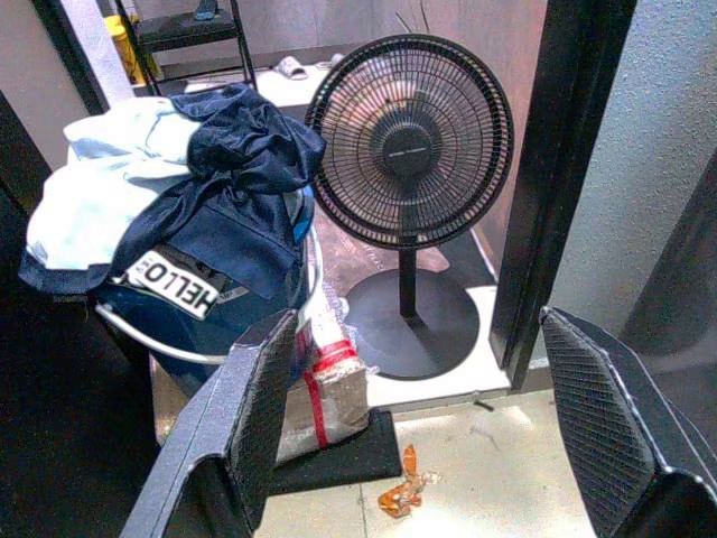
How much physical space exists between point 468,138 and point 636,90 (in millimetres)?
238

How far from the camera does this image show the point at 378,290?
3.608 feet

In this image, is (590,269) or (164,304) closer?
(164,304)

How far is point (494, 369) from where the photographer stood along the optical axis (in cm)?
94.2

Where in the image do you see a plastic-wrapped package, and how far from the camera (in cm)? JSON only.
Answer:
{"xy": [326, 392], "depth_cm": 74.5}

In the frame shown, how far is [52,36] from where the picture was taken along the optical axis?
3.528 feet

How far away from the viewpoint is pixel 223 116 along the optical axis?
0.49 meters

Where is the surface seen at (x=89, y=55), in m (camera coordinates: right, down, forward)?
(-0.709, -0.558, 1.165)

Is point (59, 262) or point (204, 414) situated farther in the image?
point (59, 262)

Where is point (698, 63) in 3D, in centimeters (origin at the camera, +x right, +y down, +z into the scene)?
(38.7, -24.3, 52.9)

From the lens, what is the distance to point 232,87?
52.8cm

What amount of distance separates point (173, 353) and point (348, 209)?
37.5 centimetres

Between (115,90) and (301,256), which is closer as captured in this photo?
(301,256)

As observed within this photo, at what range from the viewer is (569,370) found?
9.7 centimetres

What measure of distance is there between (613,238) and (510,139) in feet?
0.72

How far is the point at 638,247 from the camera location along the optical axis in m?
0.73

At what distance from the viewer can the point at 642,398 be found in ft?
0.24

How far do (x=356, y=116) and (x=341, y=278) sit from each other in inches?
20.54
